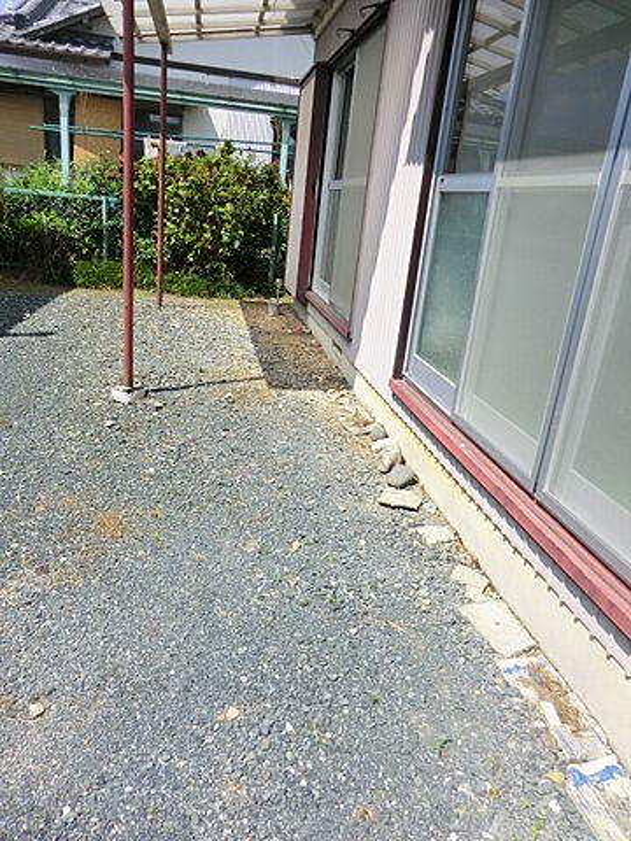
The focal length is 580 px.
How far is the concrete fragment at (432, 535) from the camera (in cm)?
240.5
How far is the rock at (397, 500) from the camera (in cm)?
264.2
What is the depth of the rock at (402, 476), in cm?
282.3
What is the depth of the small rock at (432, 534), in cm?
240.5
